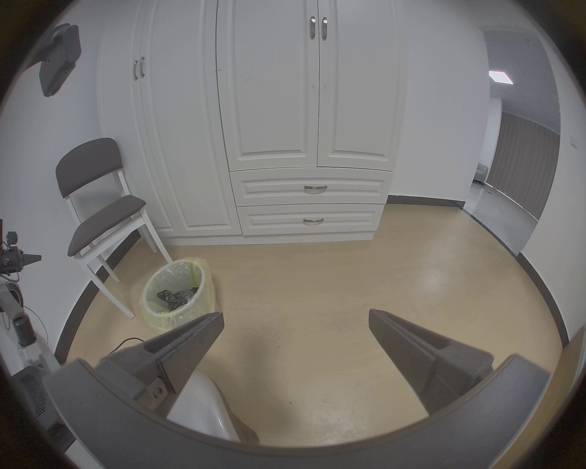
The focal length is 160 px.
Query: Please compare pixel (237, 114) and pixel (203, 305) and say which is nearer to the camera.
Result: pixel (203, 305)
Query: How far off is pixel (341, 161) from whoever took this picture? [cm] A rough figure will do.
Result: 65
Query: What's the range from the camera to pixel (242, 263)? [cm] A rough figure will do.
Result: 82
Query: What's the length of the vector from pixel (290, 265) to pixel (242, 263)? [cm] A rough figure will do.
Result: 26
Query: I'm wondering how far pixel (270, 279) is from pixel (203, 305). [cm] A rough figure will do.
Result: 37
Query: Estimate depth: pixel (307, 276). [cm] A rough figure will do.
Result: 75
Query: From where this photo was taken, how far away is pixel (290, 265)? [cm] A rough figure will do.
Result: 81
